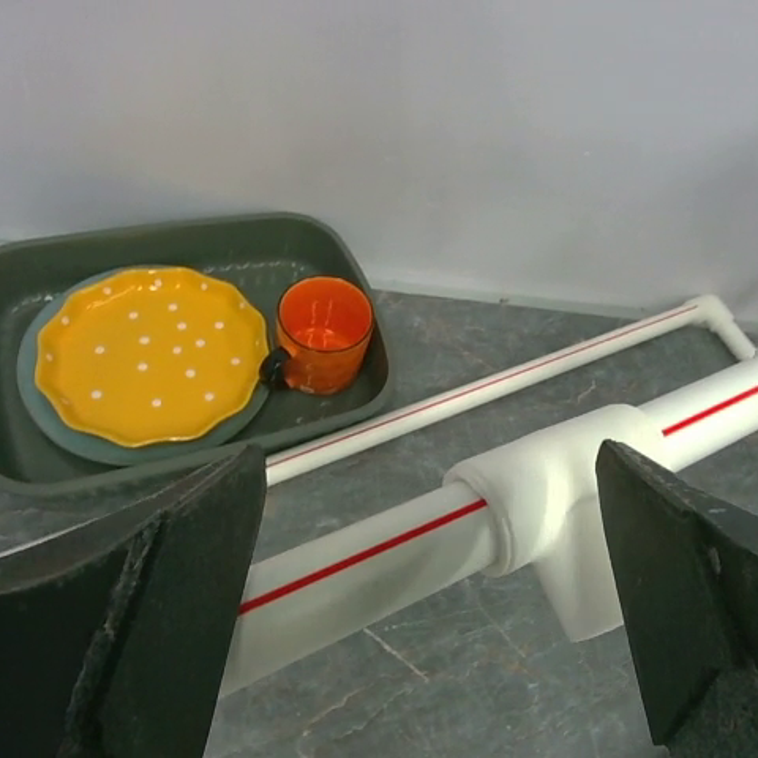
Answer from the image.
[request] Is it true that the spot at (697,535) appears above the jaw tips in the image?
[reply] No
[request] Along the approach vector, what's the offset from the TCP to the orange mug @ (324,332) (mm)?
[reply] 317 mm
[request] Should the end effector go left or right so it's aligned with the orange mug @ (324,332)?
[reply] Left
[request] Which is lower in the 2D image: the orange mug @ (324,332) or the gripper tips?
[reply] The gripper tips
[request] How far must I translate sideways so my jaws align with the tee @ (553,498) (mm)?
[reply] Right 34 mm
